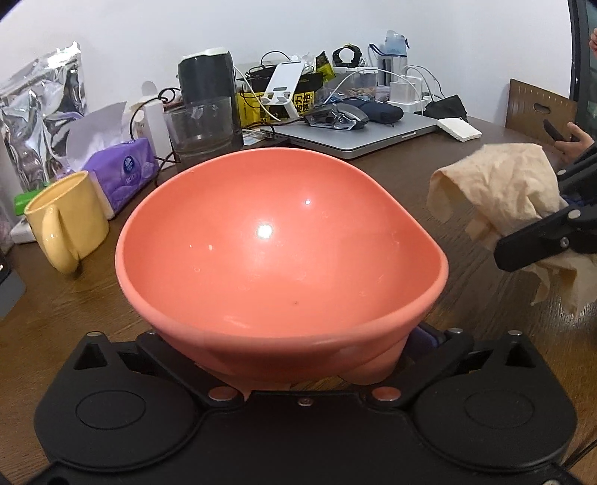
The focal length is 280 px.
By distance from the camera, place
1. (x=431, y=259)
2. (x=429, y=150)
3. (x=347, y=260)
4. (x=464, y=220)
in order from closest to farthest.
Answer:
1. (x=431, y=259)
2. (x=347, y=260)
3. (x=464, y=220)
4. (x=429, y=150)

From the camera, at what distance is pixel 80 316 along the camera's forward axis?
0.171 metres

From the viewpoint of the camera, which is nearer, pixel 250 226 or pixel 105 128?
pixel 250 226

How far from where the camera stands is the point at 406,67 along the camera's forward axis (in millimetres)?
724

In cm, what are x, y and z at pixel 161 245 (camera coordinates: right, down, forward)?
(-6.9, -0.1, 12.1)

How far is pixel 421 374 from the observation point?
0.217 feet

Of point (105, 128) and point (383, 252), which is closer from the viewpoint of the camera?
point (383, 252)

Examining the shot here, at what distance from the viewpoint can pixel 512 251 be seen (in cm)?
11.0

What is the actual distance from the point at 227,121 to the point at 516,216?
1.031ft

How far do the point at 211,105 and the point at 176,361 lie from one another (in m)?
0.284

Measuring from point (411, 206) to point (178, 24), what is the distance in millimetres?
568

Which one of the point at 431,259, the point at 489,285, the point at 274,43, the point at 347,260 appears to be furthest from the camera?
the point at 274,43

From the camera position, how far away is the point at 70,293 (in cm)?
19.3

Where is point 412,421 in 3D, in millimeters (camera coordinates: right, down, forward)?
(23, 38, 48)

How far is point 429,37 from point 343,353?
1.220m

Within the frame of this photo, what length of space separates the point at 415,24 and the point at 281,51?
0.617m

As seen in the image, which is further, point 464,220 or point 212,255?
point 464,220

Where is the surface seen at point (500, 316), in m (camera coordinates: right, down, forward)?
(0.131, 0.047, 0.150)

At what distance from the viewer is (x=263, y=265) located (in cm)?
15.9

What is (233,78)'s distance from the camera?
0.360 metres

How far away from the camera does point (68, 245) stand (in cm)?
20.3

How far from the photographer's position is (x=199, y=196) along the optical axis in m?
0.147

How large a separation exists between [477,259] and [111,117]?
0.483 metres
